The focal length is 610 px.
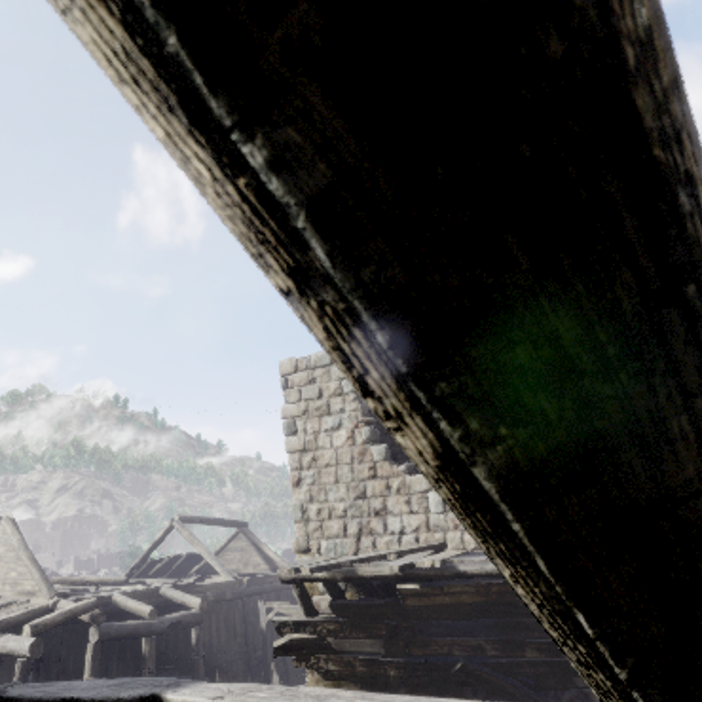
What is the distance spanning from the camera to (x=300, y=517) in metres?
14.9

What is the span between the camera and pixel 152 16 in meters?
0.40

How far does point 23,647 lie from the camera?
17.3 m

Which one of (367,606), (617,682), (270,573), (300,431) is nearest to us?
(617,682)

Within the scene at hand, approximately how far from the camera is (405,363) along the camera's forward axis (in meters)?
0.61

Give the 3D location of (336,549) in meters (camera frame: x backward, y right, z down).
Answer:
(-14.47, -0.43, 4.66)

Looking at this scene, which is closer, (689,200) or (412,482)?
(689,200)

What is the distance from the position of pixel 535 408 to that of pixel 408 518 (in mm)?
13910

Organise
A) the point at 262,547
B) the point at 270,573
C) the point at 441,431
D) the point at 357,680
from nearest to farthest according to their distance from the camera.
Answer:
the point at 441,431, the point at 357,680, the point at 270,573, the point at 262,547

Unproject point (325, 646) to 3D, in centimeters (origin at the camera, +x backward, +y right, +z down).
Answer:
(-1333, -64, 637)

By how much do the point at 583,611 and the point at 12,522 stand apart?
28035 millimetres

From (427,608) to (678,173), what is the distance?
41.5 ft

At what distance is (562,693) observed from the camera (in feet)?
40.4

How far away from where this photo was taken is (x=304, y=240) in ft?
1.71

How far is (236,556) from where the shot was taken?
3470 centimetres

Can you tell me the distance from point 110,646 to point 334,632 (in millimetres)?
13198

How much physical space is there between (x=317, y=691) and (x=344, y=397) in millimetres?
12010

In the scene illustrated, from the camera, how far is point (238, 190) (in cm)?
52

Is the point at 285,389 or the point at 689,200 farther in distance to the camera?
the point at 285,389

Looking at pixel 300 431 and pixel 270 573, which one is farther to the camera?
pixel 270 573

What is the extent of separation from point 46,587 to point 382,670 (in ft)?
47.5

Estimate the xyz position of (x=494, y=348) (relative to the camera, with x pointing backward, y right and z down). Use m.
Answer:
(-0.59, 0.13, 0.00)

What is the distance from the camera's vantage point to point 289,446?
15.4 m
